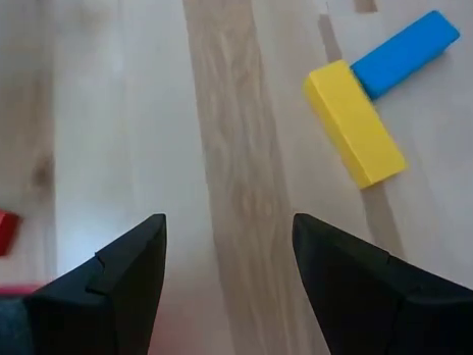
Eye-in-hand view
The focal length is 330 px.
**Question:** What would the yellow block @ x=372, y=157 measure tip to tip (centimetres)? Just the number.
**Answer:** 7.3

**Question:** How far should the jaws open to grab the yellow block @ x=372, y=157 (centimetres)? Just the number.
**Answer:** 2.9

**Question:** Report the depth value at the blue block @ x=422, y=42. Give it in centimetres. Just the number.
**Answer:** 20.4

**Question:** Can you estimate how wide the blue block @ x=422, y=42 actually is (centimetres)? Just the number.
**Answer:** 2.5

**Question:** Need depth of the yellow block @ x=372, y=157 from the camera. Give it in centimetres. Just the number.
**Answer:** 18.4

